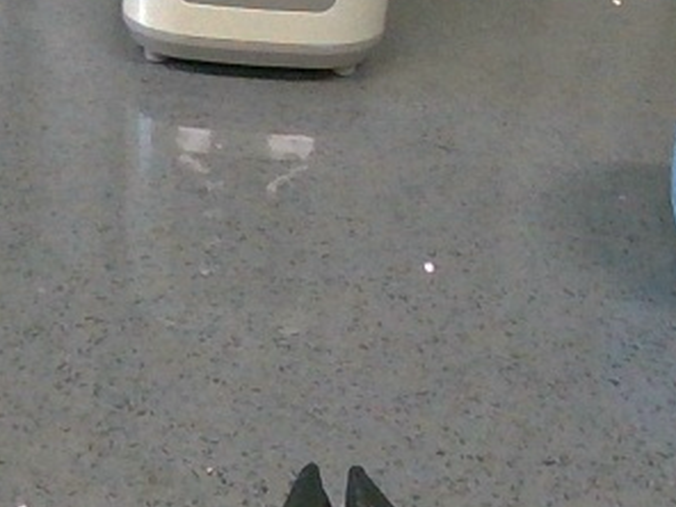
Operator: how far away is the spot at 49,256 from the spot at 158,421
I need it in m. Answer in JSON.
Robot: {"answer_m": 0.113}
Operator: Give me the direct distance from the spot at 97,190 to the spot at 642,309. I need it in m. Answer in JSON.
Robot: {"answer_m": 0.243}
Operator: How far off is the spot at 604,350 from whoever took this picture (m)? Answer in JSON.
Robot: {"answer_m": 0.351}
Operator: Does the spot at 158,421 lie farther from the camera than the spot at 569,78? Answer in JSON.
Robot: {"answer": false}
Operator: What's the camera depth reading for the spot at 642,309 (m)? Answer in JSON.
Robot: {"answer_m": 0.379}
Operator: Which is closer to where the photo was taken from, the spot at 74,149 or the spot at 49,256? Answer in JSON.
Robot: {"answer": "spot at 49,256"}
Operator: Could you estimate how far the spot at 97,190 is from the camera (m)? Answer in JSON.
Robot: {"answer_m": 0.420}
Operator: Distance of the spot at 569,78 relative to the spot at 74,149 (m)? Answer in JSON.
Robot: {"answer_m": 0.316}
